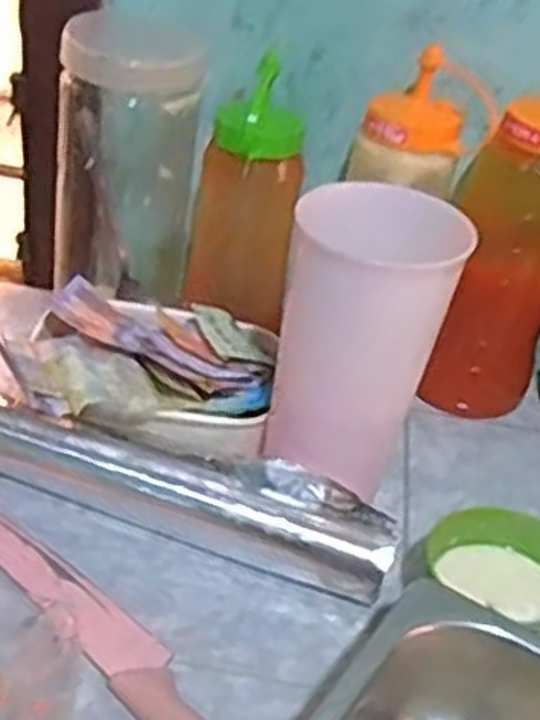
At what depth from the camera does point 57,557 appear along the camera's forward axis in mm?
533

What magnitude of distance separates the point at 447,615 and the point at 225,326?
0.259 m

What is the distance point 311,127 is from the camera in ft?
2.226

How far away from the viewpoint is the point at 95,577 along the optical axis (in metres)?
0.522

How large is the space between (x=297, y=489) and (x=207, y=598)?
87mm

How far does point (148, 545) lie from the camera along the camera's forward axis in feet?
1.814

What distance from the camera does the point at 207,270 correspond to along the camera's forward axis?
0.711 m

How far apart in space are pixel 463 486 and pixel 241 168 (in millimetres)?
260

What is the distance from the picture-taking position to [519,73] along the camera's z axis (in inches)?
25.80

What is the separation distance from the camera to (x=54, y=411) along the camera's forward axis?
1.822ft

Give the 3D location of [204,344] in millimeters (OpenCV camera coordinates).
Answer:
(-43, -8, 617)

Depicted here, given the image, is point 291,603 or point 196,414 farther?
point 196,414

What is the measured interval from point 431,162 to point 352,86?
82mm

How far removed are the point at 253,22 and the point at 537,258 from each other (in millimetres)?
243

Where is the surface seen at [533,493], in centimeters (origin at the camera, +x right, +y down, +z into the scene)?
(17.2, 9.1, 64.5)

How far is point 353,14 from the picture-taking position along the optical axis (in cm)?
64.9

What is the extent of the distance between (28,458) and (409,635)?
256 mm

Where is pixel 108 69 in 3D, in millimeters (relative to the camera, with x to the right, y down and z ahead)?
(-101, -176, 601)

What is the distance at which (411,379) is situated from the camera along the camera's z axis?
529 millimetres
